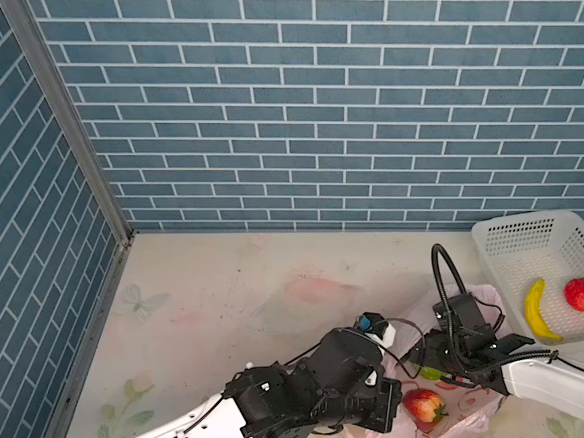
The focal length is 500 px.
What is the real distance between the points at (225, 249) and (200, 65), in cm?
43.7
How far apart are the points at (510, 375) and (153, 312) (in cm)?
77.4
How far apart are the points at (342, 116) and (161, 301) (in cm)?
56.3
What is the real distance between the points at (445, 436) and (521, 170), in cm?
68.3
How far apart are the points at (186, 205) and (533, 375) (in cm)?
91.8
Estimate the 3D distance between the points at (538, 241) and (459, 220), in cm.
19.6
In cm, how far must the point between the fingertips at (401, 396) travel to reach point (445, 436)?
9.0
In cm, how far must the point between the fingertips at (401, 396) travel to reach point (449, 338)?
11.0
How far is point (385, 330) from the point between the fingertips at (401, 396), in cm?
11.9
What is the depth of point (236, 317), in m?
1.086
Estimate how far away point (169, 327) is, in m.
1.073
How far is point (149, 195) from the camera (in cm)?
119.2
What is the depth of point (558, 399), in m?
0.590
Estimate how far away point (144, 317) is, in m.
1.083
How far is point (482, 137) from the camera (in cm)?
106.9
